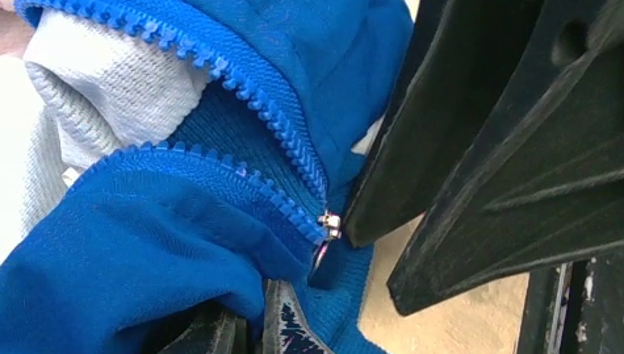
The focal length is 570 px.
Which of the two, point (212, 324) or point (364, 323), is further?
point (364, 323)

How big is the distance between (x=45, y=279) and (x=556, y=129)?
12.3 cm

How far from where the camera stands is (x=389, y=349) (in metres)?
0.200

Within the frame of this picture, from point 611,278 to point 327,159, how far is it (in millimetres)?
193

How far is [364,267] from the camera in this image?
19.4 cm

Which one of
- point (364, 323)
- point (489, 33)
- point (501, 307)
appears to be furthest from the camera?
point (501, 307)

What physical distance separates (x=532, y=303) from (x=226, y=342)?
0.600ft

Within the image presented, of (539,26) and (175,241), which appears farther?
(539,26)

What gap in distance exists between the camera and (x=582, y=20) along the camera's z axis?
0.122 meters

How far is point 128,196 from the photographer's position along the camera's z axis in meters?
0.109

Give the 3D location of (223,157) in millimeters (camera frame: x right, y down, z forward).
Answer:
(-19, -4, 119)

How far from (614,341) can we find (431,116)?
5.75 inches

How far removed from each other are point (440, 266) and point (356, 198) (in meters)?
0.037

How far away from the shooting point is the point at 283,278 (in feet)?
0.440

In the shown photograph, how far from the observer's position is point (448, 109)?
17.7cm

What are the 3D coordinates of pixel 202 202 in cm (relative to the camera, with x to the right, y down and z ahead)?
(-2.2, 0.5, 11.3)

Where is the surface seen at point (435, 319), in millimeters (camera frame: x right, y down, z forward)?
(47, 54, 216)

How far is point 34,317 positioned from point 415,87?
11.8 centimetres

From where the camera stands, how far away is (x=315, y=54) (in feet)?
0.409

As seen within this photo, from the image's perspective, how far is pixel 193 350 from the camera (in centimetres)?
9.3

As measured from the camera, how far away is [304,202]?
13.0 centimetres

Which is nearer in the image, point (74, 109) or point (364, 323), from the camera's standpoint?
point (74, 109)

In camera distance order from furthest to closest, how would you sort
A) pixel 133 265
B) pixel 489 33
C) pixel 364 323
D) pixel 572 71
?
1. pixel 364 323
2. pixel 489 33
3. pixel 572 71
4. pixel 133 265
